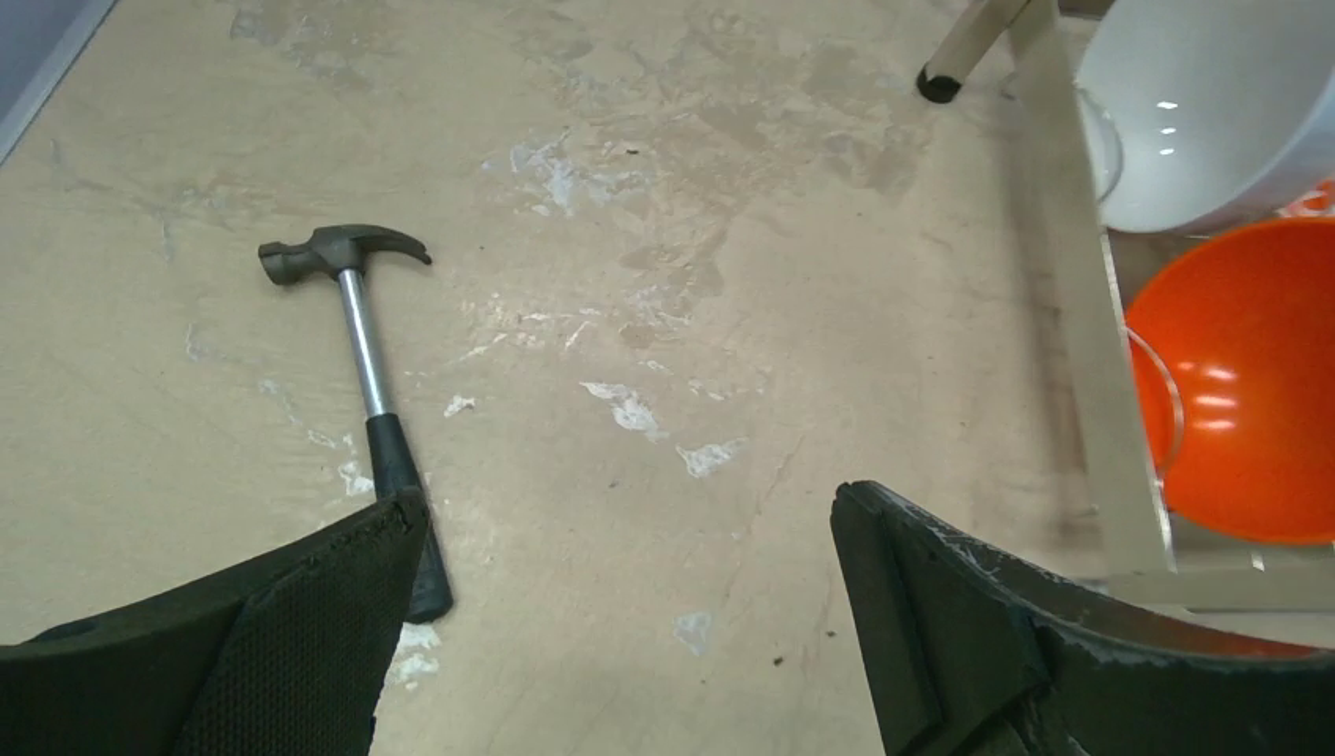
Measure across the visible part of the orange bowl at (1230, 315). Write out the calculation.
Physical size ≈ 11.0 cm
Edges: (1230, 232), (1230, 534)
Size in pixels = 534 − 232 = 302 px
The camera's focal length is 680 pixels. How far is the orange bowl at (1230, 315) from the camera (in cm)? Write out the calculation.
Depth = focal length × physical size ÷ size in pixels = 680 × 11.0 ÷ 302 = 24.8 cm
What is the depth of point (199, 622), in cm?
7.8
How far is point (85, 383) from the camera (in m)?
0.264
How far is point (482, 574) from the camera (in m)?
0.265
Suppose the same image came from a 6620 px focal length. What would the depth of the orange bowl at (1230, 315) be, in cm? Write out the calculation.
Depth = focal length × physical size ÷ size in pixels = 6620 × 11.0 ÷ 302 = 241.1 cm
